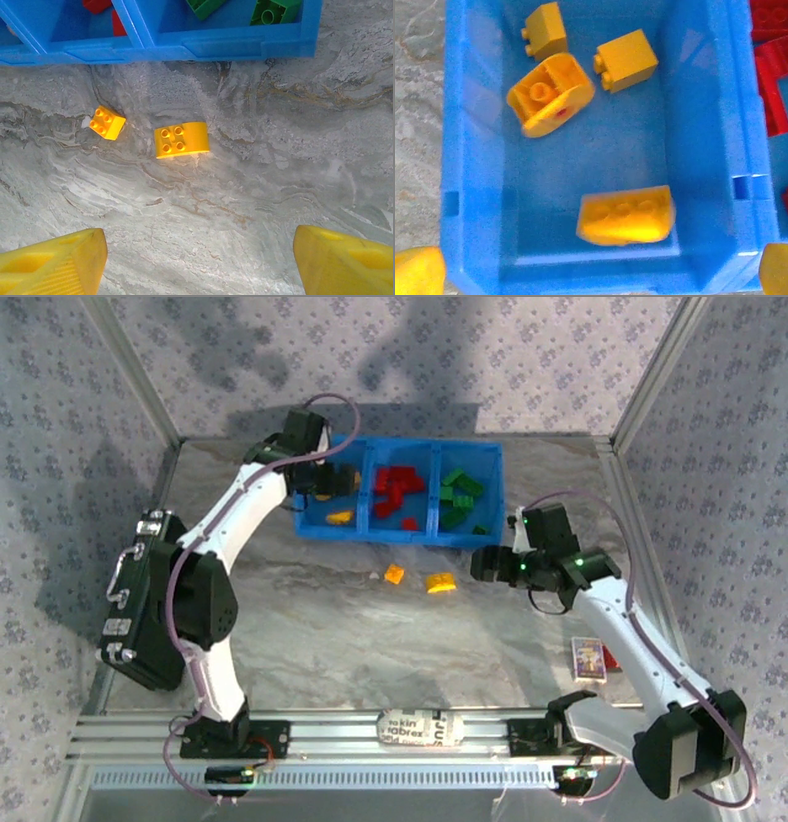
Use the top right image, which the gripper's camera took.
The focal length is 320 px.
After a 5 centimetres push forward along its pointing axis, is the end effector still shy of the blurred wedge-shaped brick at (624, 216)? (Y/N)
Y
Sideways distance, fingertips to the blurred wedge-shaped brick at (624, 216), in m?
0.016 metres to the right, roughly.
